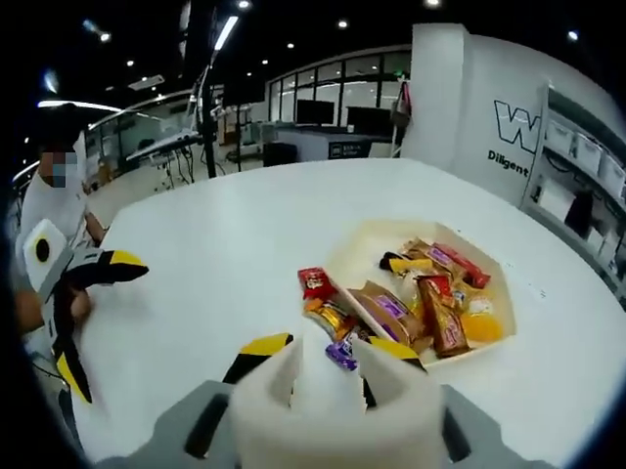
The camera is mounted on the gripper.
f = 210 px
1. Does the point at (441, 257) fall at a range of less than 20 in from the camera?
Yes
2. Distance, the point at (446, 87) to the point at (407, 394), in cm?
About 264 cm
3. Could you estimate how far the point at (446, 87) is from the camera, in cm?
About 148 cm
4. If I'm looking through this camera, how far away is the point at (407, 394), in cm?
About 5 cm
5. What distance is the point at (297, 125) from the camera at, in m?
About 2.38 m
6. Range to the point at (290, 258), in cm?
About 24 cm
